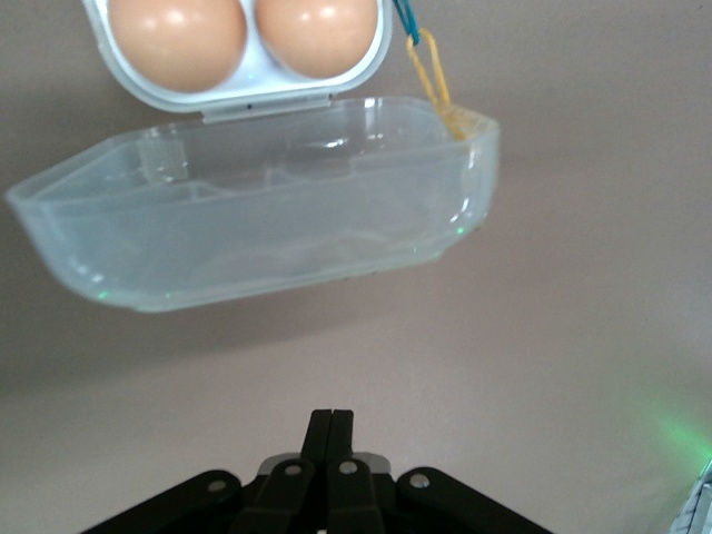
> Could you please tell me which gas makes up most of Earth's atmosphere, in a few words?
Nitrogen gas
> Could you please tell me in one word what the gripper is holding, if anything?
Nothing
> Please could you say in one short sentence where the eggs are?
The eggs are in the white tray half of the open plastic carton.
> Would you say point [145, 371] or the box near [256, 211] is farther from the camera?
point [145, 371]
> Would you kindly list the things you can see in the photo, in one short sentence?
There are two brown eggs, an open plastic egg carton, yellow and blue-green loops, a black gripper, and part of a greyish object at the right edge.
